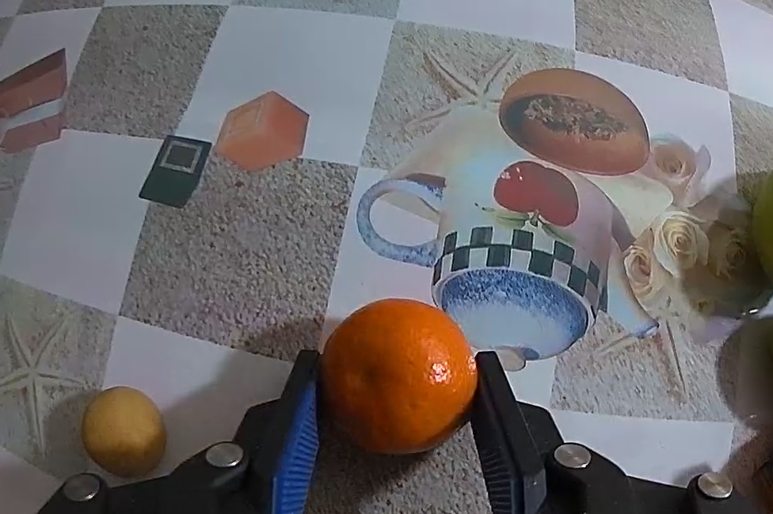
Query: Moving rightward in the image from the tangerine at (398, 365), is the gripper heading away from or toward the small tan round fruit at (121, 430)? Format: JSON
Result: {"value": "away from"}
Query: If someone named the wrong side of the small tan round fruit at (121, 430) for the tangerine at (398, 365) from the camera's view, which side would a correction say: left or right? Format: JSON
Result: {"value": "right"}
